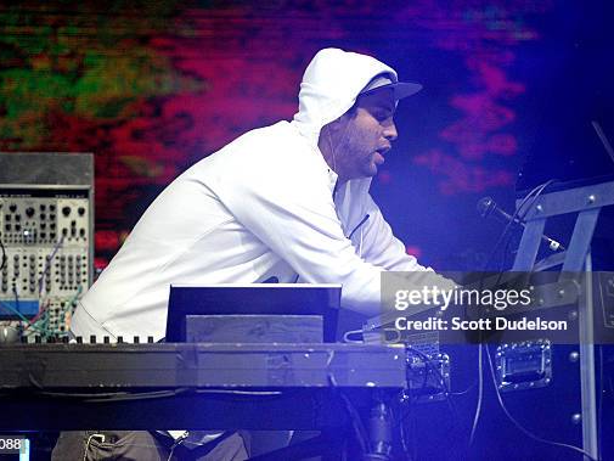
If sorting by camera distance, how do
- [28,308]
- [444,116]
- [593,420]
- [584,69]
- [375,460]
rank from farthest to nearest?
[444,116] > [28,308] > [584,69] > [593,420] > [375,460]

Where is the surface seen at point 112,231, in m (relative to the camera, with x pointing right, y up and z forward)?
(-0.84, -0.01, 10.61)

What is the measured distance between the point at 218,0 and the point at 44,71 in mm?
849

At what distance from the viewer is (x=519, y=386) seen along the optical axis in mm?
6276

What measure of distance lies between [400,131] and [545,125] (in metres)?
3.89

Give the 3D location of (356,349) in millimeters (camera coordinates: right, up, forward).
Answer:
(92, -219, 4492)

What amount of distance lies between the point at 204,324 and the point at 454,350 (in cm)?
171

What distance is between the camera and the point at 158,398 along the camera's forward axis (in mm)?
4606

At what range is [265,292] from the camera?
4.77 metres

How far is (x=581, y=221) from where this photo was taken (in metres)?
6.21

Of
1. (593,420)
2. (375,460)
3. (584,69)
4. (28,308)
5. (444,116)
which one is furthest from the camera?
(444,116)

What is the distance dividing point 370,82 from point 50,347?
303 centimetres

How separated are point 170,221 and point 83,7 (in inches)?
172

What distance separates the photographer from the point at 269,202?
638cm

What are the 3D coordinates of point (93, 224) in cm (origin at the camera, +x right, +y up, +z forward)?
(-81, 2, 921)

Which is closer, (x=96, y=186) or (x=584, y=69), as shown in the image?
(x=584, y=69)

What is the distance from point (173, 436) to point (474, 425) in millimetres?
1023

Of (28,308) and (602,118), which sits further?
(28,308)

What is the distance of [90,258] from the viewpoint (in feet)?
30.2

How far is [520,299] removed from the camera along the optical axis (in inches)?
237

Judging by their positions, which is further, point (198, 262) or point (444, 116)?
point (444, 116)

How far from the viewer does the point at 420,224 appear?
10553 mm

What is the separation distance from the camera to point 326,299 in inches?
188
